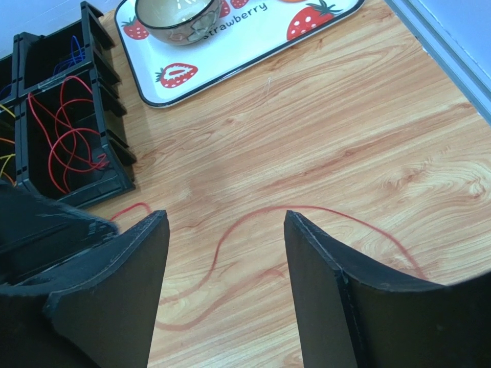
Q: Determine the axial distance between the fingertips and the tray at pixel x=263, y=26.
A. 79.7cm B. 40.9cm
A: B
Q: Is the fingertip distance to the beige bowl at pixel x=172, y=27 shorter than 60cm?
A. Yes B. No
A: A
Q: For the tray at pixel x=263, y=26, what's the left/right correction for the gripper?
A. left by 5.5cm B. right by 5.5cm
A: B
